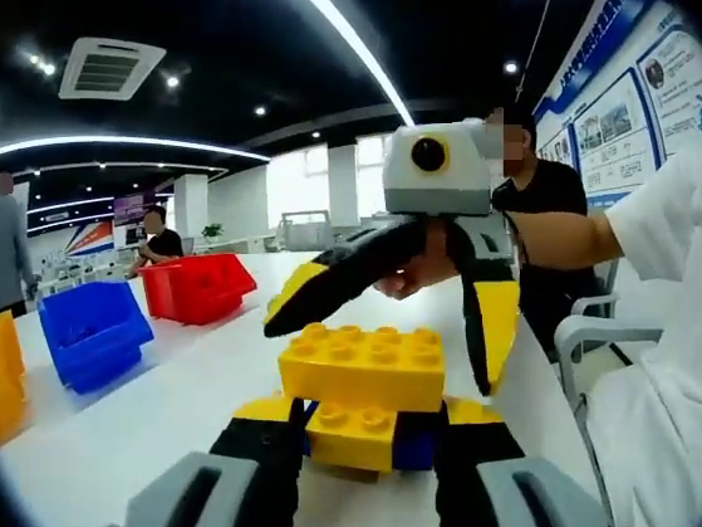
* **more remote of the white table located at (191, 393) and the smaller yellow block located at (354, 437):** The white table.
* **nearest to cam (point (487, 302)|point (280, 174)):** Point (487, 302).
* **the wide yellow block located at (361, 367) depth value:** 8.8 cm.
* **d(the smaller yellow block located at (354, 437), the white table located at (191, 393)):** 14.6 cm.
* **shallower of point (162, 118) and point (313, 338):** Point (313, 338).
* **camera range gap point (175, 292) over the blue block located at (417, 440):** 19.4 cm.
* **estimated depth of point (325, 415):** 8.7 cm.
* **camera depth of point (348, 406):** 9.2 cm.
